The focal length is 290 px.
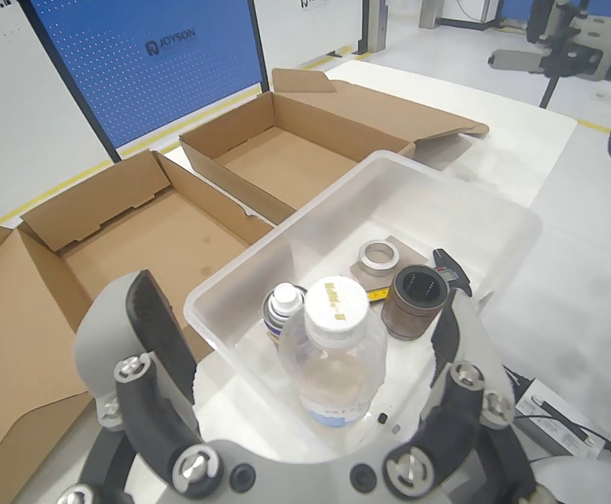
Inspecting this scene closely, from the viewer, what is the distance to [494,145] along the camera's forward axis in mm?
535

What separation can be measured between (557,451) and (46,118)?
2936 mm

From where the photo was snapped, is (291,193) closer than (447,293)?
No

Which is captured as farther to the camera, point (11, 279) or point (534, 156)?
point (534, 156)

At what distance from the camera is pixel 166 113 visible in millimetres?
2270

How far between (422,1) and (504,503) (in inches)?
199.17

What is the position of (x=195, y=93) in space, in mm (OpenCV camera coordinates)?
(-888, -1282, 2362)

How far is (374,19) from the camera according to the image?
3075 mm

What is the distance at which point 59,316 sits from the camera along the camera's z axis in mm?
269

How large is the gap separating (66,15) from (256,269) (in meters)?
2.326

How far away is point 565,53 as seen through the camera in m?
0.274

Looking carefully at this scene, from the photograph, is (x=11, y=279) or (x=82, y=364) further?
(x=11, y=279)

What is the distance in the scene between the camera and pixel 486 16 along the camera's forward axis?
3.574m

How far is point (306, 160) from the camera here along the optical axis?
53.2 centimetres

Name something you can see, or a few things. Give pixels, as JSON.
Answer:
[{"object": "clear plastic bin", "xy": [452, 183]}, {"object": "plastic bottle", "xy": [338, 360]}]

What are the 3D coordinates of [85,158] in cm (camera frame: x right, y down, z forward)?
(-157.8, -67.4, 201.6)

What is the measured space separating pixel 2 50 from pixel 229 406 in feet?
7.751

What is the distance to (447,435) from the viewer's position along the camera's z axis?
6.6cm
